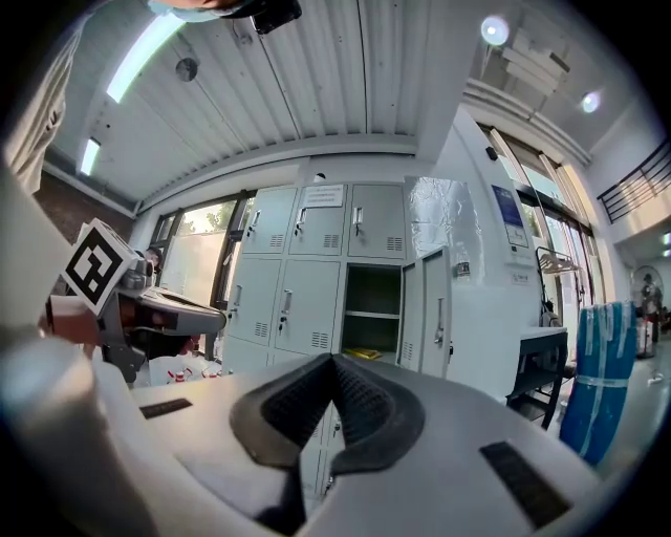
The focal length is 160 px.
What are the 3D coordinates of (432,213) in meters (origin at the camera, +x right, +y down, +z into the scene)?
(0.499, -0.301, 0.719)

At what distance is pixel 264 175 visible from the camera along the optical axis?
1.539m

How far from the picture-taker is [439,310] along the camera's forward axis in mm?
409

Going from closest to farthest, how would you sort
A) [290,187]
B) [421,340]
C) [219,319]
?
[219,319] → [421,340] → [290,187]

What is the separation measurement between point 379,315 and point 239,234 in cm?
166.9

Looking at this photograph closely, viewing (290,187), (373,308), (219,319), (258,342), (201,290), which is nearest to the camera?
(219,319)

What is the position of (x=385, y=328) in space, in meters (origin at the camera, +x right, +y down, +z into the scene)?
(0.317, 0.367, 0.962)

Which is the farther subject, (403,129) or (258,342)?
(403,129)

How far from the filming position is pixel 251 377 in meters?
0.061

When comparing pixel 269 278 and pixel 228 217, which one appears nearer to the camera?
pixel 269 278

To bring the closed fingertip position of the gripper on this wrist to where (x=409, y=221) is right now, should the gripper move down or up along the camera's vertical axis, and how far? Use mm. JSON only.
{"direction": "up", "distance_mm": 287}

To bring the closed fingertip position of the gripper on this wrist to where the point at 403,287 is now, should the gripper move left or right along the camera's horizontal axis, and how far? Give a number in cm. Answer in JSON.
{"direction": "right", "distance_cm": 28.5}

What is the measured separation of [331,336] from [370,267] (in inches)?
13.56

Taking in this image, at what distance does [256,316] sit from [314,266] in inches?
14.32

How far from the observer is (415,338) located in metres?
0.487

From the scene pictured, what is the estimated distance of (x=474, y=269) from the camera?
0.733 meters

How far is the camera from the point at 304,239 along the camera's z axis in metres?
0.745

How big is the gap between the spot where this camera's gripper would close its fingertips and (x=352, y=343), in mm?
963

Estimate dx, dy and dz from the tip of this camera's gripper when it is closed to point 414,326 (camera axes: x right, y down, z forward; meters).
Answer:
(0.284, 0.140, 0.402)

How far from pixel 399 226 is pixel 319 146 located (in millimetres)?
1252

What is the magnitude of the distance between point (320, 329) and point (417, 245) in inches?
22.36

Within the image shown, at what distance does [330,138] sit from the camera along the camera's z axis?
1.298 metres

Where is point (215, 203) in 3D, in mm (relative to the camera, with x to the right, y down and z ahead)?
(-1746, -984, 1875)

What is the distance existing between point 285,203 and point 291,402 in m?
0.910

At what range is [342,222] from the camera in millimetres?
736

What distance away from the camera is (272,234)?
783mm
